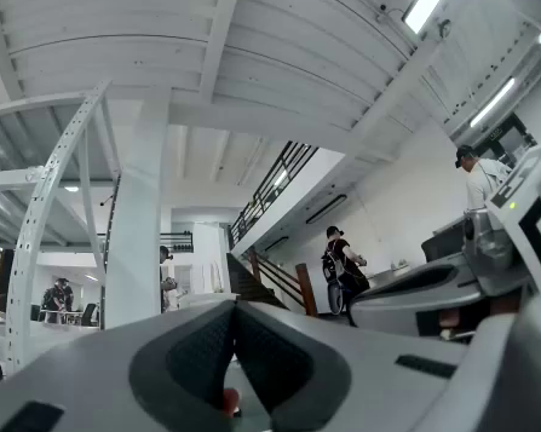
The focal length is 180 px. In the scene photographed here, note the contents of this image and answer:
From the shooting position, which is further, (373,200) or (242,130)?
(373,200)

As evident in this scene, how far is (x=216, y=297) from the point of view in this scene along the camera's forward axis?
1100mm

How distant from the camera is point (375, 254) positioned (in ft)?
10.911

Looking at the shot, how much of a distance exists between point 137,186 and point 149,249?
0.350 metres

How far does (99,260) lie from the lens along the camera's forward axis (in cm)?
54.8

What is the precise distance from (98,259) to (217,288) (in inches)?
93.09

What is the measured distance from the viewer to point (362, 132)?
7.566 feet

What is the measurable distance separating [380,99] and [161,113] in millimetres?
2453

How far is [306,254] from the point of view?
4.787 metres

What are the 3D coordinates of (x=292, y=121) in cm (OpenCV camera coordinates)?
(26.7, -103.1, 189.7)

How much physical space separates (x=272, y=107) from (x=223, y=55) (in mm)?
753

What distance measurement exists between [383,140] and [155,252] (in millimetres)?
3328

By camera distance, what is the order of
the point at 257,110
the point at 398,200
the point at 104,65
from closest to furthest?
the point at 104,65, the point at 257,110, the point at 398,200

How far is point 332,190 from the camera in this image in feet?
12.246

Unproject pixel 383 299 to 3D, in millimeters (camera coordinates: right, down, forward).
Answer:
(88, 62, 127)

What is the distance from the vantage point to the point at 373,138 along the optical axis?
257.5 centimetres

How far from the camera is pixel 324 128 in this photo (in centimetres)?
215.5

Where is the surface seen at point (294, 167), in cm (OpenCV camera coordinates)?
(49.0, -94.7, 356.5)

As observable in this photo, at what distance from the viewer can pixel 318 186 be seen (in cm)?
314.1

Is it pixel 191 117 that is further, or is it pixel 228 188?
pixel 228 188

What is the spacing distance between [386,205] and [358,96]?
2.009 m

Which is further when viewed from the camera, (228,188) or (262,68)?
(228,188)

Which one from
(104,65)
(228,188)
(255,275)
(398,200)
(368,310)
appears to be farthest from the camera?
(228,188)
